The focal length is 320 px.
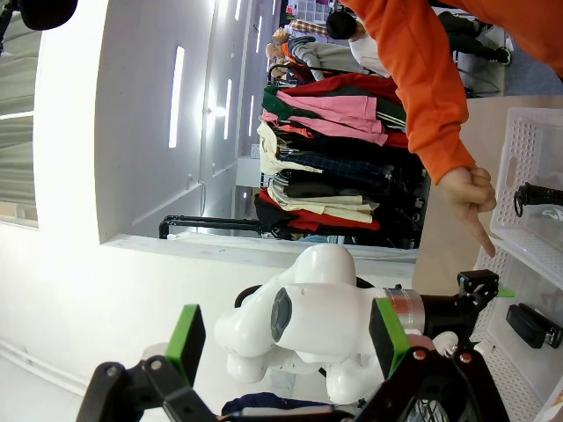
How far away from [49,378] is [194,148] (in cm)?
300.5

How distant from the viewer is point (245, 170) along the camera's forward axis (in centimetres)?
532.1

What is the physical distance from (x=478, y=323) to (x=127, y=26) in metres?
2.622

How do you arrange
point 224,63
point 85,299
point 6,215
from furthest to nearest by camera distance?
point 224,63 → point 6,215 → point 85,299

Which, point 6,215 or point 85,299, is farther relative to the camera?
point 6,215

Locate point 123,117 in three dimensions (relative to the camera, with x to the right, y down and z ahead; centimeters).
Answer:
(-118.7, -72.8, 209.6)

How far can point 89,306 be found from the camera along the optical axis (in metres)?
2.005

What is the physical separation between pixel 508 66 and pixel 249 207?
14.636ft

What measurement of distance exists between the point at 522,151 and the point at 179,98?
124.18 inches

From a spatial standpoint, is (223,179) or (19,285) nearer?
(19,285)

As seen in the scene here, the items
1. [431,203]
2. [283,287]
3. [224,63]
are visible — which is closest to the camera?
[283,287]

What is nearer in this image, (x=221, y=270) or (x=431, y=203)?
(x=431, y=203)

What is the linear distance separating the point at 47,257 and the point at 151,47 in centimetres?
191.5

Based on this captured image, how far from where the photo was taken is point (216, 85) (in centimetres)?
405.1

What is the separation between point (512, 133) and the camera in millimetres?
411

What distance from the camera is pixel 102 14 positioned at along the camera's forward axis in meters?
1.566

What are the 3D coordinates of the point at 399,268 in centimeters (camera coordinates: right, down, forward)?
(80.6, 36.9, 208.5)

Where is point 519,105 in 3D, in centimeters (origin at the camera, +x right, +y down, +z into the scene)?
(44.8, -20.7, 46.1)

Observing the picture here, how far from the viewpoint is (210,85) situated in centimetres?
383.3

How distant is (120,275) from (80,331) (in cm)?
74.7

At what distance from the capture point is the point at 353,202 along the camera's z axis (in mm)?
1965

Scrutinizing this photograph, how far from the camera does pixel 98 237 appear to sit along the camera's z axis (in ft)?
6.291

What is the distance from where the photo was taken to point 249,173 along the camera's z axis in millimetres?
5331
